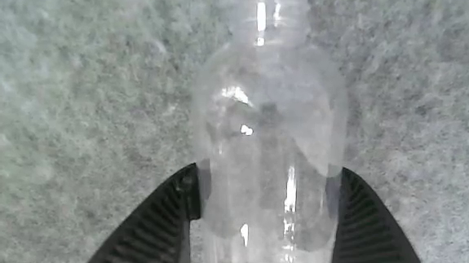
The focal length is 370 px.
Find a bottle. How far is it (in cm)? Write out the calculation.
Pixel: (271, 110)
Edge pixels: (195, 144), (343, 144)
Apparent span = 343 - 195 = 148 px
Actual span ≈ 5.4 cm
Depth = focal length · actual span / apparent span = 370 · 5.4 / 148 = 13.5 cm
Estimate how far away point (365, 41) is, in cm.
12.5
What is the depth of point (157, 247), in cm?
9.1
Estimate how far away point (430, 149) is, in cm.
14.2
